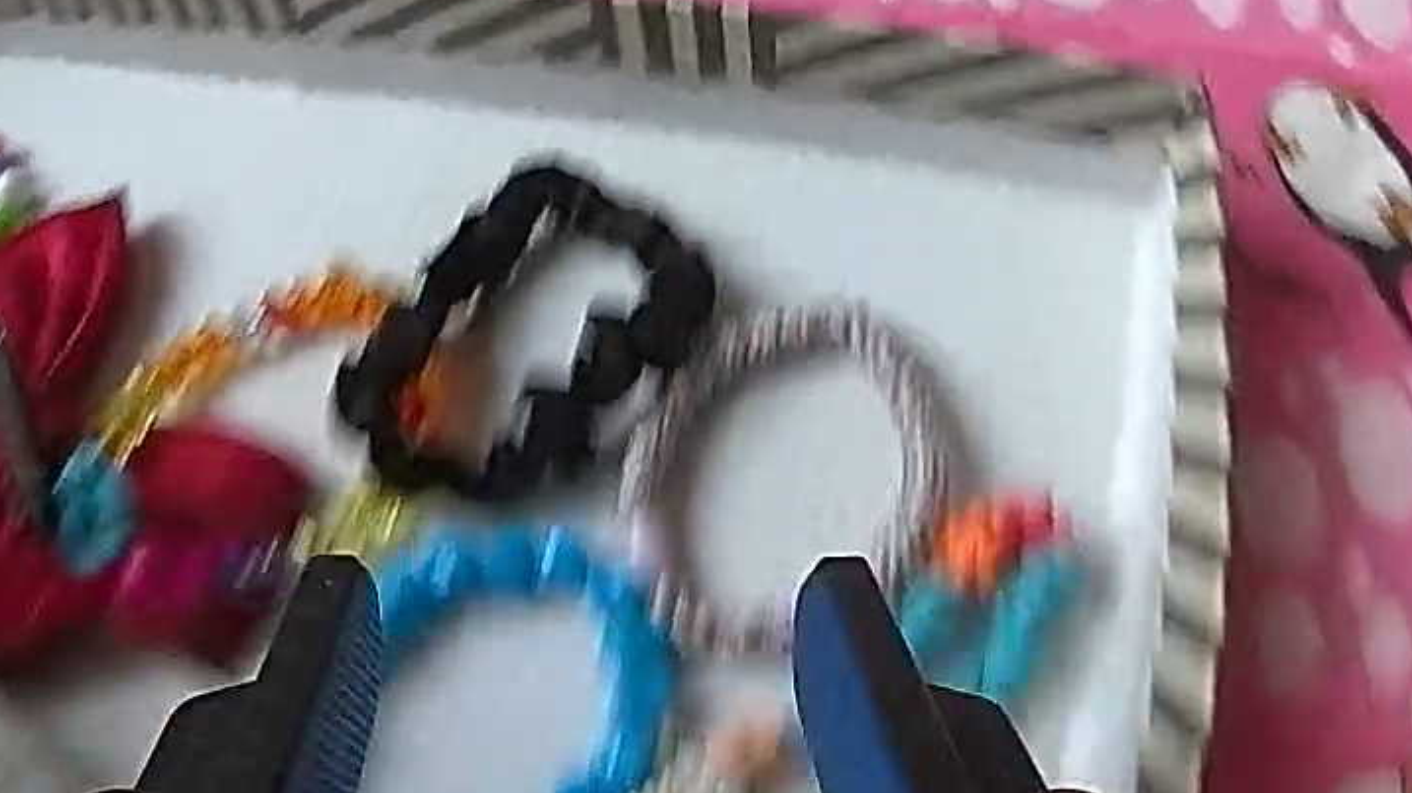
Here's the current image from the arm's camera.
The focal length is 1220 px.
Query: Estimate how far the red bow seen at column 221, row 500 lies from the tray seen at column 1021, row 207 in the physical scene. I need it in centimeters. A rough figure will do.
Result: Around 15 centimeters.
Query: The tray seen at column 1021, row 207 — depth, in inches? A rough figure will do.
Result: Depth: 8 inches.
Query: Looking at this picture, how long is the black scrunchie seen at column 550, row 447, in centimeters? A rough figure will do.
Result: 7 centimeters end to end.
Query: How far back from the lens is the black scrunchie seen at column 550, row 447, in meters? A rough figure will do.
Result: Maybe 0.20 meters.
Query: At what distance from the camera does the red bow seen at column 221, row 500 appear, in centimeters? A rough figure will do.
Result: Maybe 20 centimeters.
